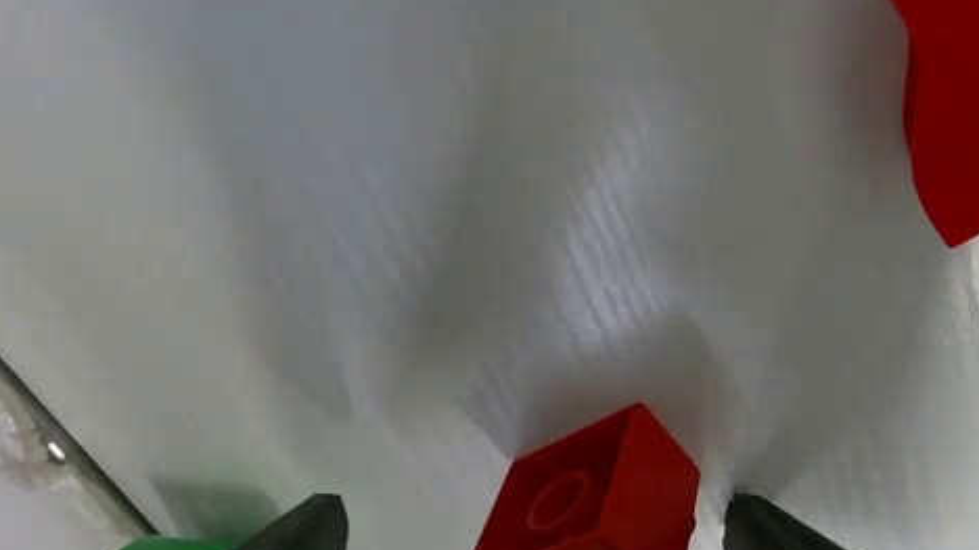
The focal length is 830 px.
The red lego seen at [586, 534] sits 1 inch from the gripper's fingertips.
